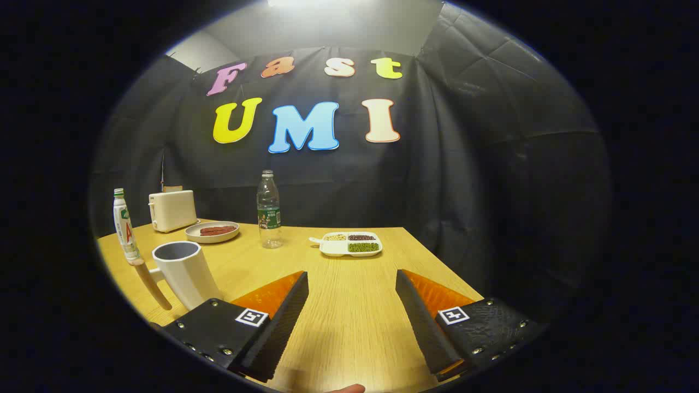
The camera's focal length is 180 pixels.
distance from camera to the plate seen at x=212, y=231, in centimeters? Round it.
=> 45 cm
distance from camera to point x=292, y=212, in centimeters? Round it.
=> 74 cm
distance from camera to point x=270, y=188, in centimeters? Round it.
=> 43 cm
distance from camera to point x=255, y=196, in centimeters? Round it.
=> 72 cm
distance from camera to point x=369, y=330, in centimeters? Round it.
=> 16 cm
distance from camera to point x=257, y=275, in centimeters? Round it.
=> 27 cm
